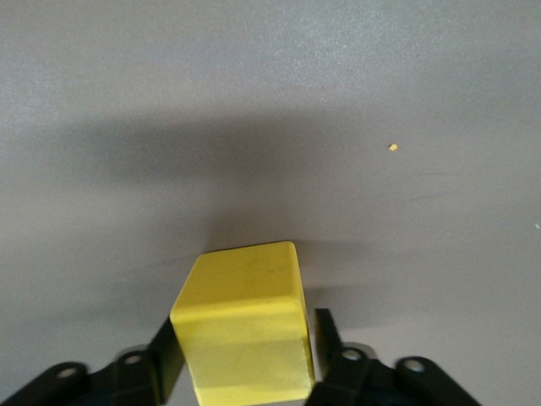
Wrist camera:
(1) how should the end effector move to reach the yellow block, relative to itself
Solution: 0.1 in to the left, 1.0 in up and 1.7 in back
